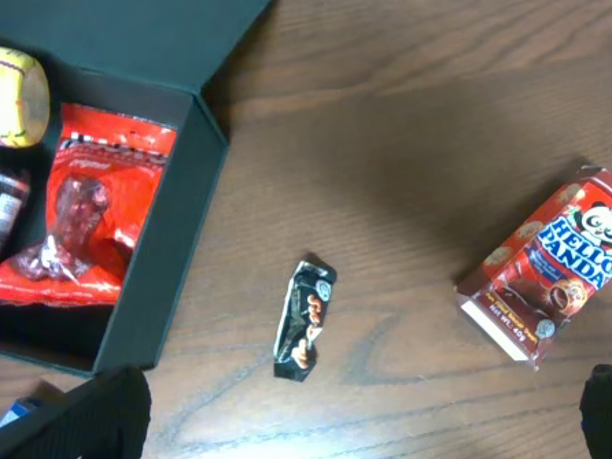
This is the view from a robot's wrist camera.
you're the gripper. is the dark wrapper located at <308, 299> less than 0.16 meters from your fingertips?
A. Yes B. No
B

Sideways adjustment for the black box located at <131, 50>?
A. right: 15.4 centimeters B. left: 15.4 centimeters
B

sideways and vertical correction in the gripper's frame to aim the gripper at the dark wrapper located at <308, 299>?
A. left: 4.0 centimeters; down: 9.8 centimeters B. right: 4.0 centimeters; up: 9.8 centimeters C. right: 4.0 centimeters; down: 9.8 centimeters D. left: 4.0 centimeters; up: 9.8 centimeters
A

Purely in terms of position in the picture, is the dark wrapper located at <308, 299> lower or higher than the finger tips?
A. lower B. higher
B

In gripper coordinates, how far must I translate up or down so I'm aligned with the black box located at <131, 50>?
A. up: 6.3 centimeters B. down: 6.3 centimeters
A

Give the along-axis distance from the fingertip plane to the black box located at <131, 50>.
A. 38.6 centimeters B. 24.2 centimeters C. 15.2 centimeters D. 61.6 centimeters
B

